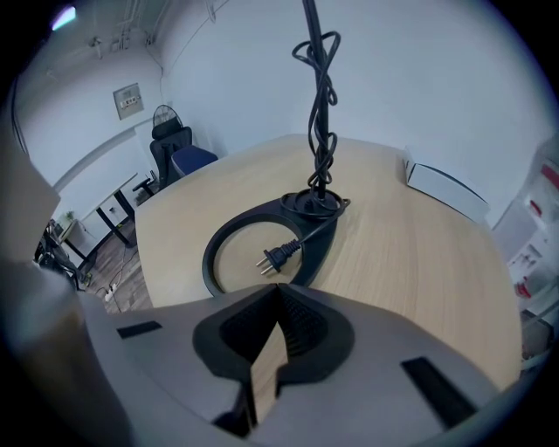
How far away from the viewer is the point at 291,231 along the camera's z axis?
18.9 cm

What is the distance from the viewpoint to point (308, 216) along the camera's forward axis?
0.574 feet

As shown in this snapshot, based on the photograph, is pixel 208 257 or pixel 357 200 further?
pixel 357 200

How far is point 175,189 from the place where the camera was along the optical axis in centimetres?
37.5

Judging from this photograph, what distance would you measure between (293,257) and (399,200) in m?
0.25

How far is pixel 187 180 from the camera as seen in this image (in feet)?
1.35

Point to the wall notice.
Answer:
[127, 101]

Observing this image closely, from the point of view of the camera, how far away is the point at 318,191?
18.9cm

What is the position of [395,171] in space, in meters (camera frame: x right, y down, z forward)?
(0.351, -0.152, 0.314)

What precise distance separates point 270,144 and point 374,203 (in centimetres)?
59.9

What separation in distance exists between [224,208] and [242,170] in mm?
192

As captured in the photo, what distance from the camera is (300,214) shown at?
181 millimetres

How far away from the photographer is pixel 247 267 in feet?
0.51

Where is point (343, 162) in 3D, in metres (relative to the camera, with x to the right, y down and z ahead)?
(0.197, -0.181, 0.368)

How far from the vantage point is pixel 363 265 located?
5.53 inches

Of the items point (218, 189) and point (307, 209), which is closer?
point (307, 209)

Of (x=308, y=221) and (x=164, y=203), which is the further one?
(x=164, y=203)

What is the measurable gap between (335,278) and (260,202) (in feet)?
0.61
